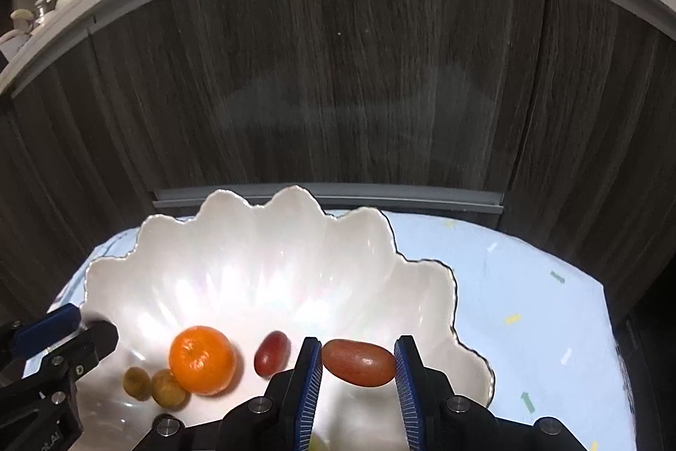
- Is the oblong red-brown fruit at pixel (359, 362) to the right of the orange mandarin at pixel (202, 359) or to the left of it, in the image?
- right
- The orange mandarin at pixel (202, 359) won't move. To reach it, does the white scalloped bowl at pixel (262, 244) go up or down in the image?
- down
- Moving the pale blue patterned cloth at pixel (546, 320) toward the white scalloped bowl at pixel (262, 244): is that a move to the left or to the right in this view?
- left
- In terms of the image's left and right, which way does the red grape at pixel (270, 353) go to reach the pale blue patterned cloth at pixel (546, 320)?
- right
